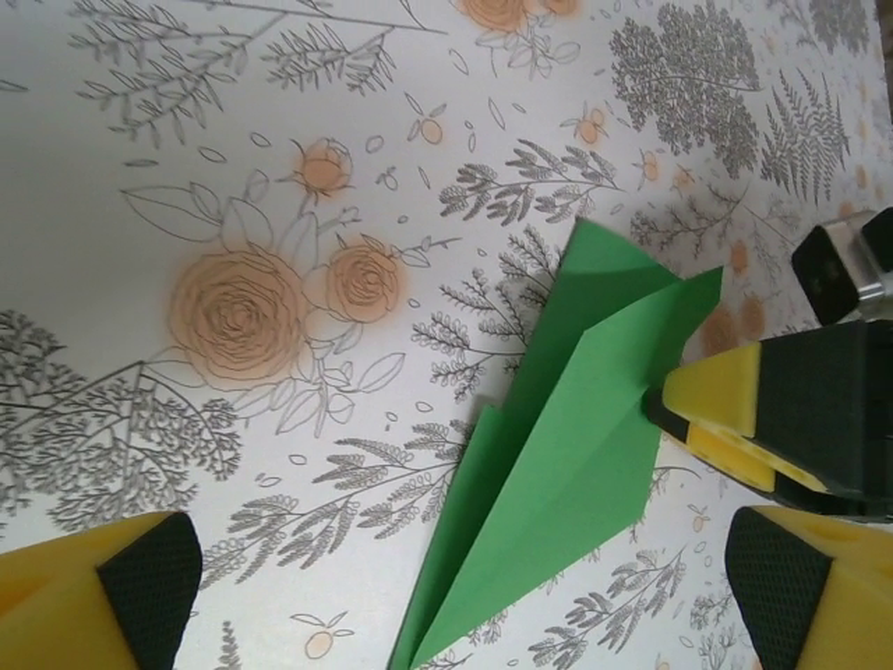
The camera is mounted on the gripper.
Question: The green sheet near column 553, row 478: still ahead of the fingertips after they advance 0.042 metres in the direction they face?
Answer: yes

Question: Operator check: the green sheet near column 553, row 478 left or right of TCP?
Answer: right

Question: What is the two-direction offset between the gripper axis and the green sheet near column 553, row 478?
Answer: 0.036 metres to the right, 0.065 metres down

